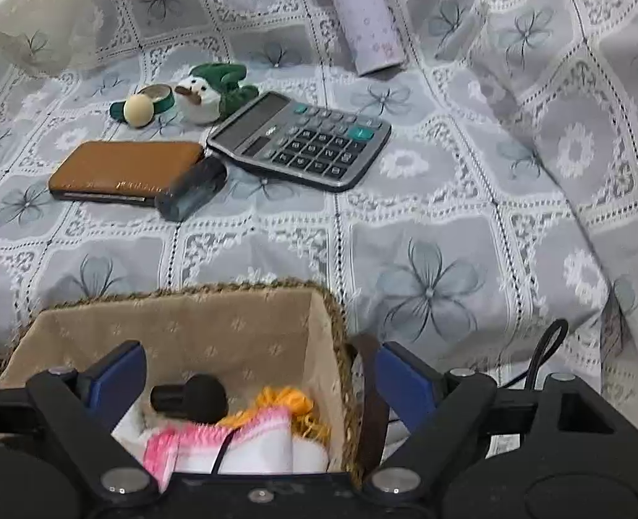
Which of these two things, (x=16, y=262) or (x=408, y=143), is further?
(x=408, y=143)

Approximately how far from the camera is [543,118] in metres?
0.361

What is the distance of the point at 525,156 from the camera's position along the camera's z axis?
0.385 m

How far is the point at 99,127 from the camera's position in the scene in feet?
1.653

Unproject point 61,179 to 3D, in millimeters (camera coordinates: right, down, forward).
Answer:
(-249, -77, 397)

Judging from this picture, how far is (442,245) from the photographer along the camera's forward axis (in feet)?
1.051

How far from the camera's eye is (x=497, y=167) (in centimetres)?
36.4

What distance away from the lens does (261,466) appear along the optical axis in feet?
0.621

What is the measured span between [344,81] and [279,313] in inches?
13.11

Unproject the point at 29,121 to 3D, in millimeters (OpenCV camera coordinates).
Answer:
(-392, -188, 523)

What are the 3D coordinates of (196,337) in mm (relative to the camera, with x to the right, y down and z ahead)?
(-86, 56, 319)

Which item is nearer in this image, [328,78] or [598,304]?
[598,304]

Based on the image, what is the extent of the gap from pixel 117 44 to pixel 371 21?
1.192ft

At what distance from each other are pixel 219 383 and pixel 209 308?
6.0cm

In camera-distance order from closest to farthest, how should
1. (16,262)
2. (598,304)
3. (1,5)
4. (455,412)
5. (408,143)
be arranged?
(455,412), (598,304), (16,262), (408,143), (1,5)

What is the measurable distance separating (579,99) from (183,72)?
19.67 inches

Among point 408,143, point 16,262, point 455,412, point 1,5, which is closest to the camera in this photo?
point 455,412

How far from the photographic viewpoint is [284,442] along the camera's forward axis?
0.653 ft

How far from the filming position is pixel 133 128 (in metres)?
0.497

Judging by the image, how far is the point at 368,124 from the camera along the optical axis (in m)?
0.430

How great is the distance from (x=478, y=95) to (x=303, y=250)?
0.296 meters

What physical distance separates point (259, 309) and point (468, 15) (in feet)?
1.371

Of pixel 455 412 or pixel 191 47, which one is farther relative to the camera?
pixel 191 47
